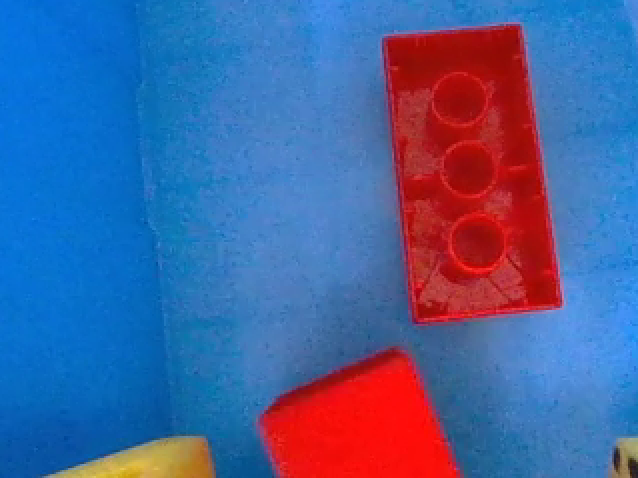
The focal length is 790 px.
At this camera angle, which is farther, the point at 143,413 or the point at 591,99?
the point at 591,99

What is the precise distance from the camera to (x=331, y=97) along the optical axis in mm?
195

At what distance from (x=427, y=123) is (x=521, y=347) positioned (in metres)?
0.057

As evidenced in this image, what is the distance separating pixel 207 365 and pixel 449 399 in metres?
0.056

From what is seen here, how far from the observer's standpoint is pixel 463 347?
0.184 m

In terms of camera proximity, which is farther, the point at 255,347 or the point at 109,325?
the point at 255,347

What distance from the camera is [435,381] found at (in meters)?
0.183

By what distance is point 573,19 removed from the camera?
0.630ft

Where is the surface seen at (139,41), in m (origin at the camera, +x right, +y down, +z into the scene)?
(-0.044, -0.049, 0.195)

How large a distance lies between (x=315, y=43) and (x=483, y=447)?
106 mm

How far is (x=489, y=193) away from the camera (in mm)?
168

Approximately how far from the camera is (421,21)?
0.638 ft

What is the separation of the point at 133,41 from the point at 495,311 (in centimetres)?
10.7

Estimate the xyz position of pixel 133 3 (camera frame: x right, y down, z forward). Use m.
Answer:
(-0.046, -0.059, 0.196)

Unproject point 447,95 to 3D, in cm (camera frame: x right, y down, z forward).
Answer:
(2.8, -3.2, 17.0)

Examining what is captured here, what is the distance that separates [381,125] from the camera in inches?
7.60

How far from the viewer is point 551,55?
0.191m

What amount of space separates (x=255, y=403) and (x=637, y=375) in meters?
0.089

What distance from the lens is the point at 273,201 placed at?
0.630 feet

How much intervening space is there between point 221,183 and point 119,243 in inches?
1.37

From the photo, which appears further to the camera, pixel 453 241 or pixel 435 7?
pixel 435 7
